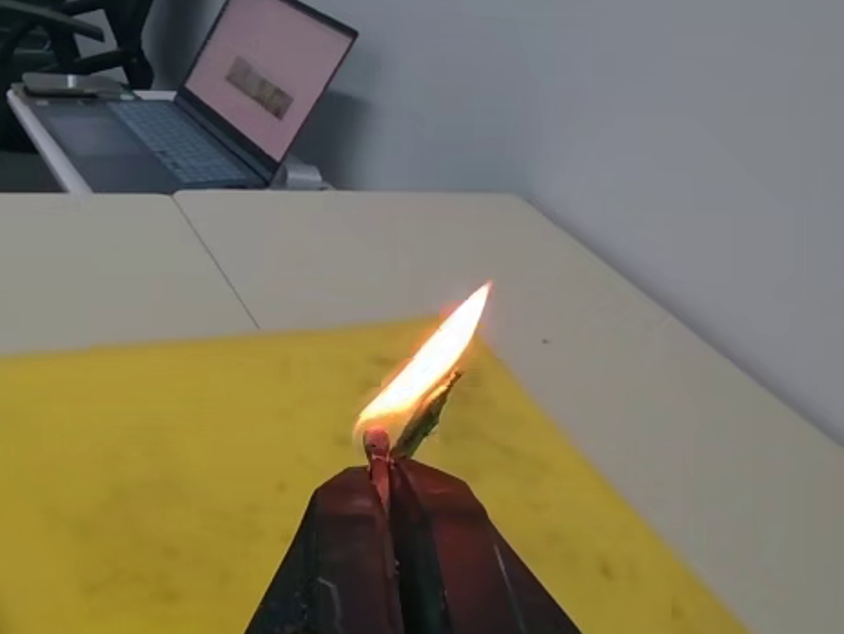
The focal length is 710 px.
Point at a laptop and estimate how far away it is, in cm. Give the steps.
Pixel: (269, 60)
Edges: (87, 181), (349, 28)
Span in the image = sqrt((349 - 87)^2 + (181 - 28)^2) = 303 px
Physical span ≈ 37.9 cm
Distance from the camera = focal length * physical span / span in the image = 710 * 37.9 / 303 = 88.8 cm
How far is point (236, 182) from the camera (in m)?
0.925
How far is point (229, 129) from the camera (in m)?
1.005
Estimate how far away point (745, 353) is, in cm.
58.7
